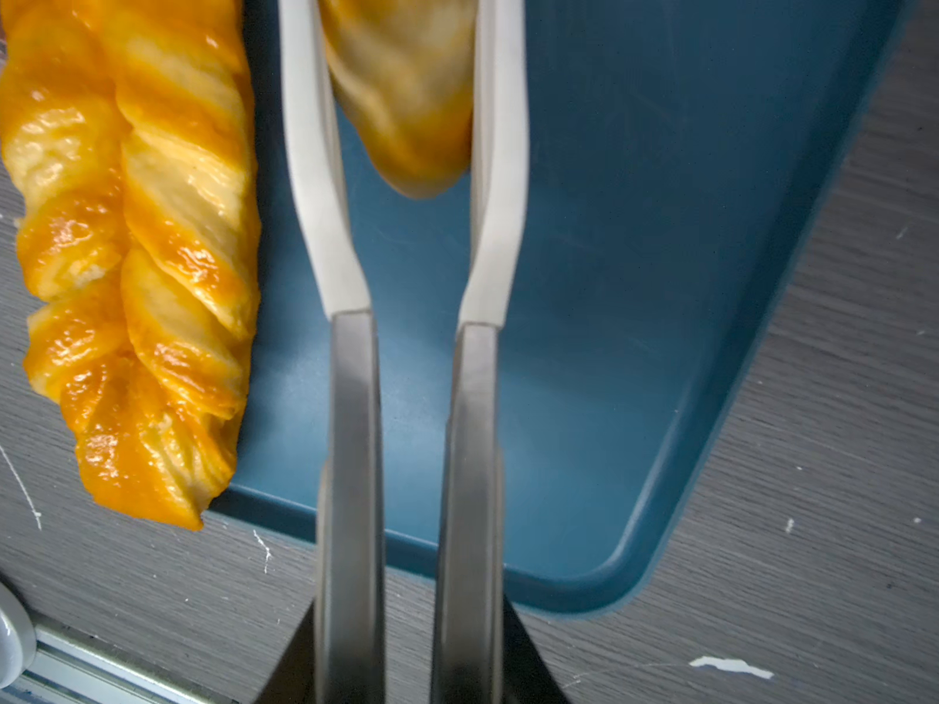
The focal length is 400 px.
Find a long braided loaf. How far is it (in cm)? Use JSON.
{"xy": [125, 91], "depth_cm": 11.6}
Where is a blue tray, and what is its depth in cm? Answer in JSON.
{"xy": [696, 106], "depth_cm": 12.5}
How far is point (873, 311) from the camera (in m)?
0.14
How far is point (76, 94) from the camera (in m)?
0.12
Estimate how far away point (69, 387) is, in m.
0.15
